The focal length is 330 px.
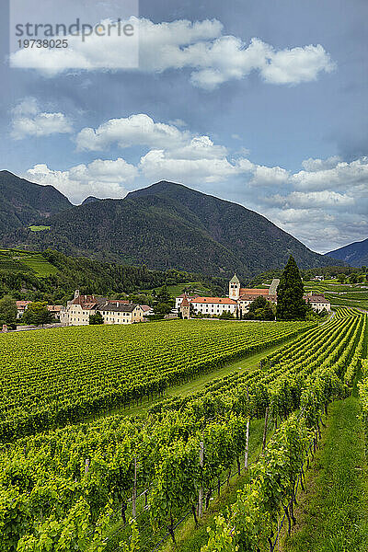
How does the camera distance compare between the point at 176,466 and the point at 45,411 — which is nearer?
the point at 176,466

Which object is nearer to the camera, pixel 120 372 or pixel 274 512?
pixel 274 512

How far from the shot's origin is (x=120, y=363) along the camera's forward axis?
3591cm

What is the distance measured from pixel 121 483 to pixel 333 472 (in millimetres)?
7126

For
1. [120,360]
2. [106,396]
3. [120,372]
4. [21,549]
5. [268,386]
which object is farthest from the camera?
[120,360]

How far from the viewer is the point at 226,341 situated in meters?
50.8

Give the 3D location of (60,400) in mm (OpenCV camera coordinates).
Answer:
(-8325, 8387, 22359)

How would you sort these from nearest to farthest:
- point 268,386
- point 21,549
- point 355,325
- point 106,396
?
point 21,549 → point 268,386 → point 106,396 → point 355,325

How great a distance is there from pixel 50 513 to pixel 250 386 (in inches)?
536

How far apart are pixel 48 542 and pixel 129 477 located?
4.52 meters

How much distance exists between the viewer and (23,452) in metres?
13.5

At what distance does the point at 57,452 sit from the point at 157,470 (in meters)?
5.15

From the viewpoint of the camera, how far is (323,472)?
11414 mm

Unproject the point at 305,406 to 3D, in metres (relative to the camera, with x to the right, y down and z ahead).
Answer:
(5.06, 5.41, 13.80)

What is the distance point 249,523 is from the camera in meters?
6.28

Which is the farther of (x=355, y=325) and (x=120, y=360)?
(x=355, y=325)

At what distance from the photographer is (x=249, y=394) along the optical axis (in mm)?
18344

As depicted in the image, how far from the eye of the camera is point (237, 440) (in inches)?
450

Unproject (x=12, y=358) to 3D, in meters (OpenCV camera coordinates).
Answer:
(-20.67, 9.92, 40.03)

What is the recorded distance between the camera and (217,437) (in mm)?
10727

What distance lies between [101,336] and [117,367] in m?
32.4

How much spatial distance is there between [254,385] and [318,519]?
10631 mm

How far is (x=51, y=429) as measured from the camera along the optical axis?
20.0 meters
